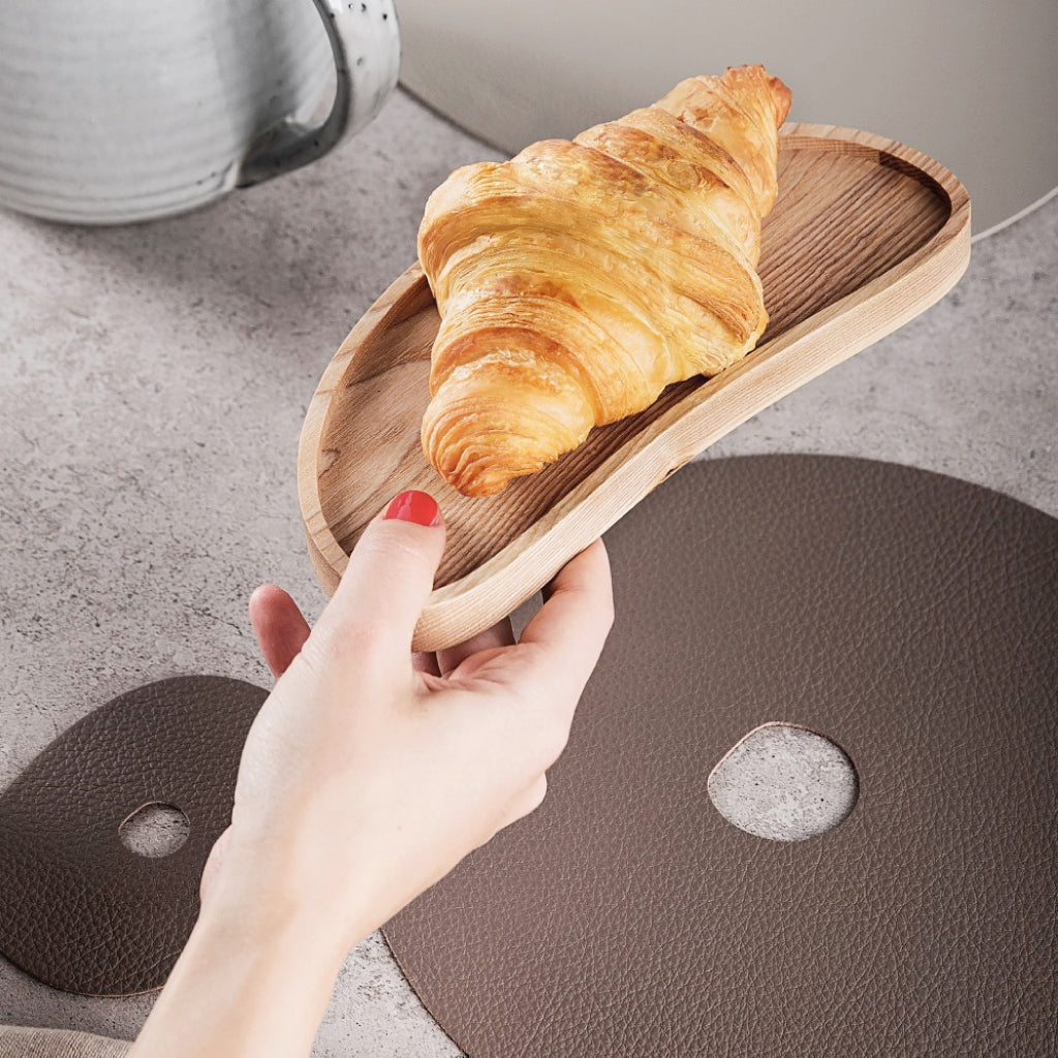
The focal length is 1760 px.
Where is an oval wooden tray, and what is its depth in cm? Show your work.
Position in the image: (526, 531)
Opposite edges: (309, 547), (965, 198)
Size in pixels = √((965 − 309)² + (547 − 198)²) = 743 px
Physical size ≈ 24.7 cm
Distance from the camera = focal length × physical size / size in pixels = 1760 × 24.7 / 743 = 58.5 cm
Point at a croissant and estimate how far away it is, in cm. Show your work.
Position in the image: (597, 275)
Opposite edges: (426, 453), (781, 82)
Size in pixels = √((781 − 426)² + (453 − 82)²) = 513 px
Physical size ≈ 16.1 cm
Distance from the camera = focal length × physical size / size in pixels = 1760 × 16.1 / 513 = 55.2 cm
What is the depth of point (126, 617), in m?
0.669
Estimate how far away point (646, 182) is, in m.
0.557
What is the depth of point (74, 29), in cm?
62.9
